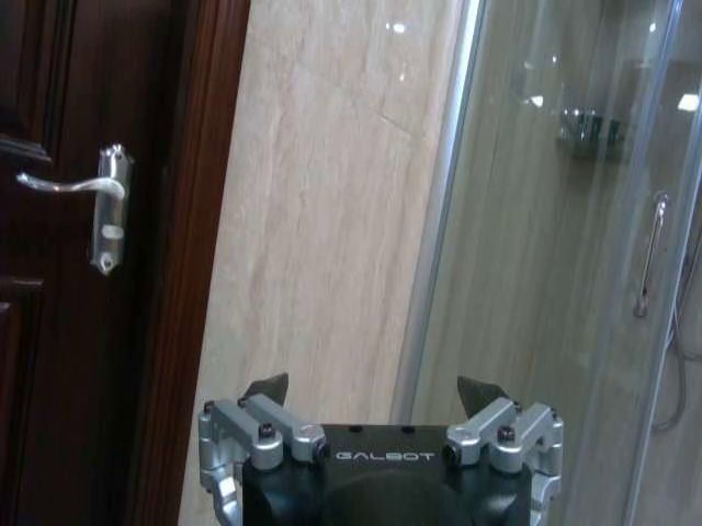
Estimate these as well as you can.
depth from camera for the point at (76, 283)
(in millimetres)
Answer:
528 mm from the camera.
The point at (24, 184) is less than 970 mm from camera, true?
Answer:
Yes
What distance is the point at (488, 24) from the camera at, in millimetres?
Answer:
The point at (488, 24) sits about 828 mm away.
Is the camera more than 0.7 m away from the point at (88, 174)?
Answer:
No
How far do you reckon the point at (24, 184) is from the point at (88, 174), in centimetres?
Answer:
About 7.1 cm, straight-line.
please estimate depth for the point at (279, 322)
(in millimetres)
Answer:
Approximately 650 mm.
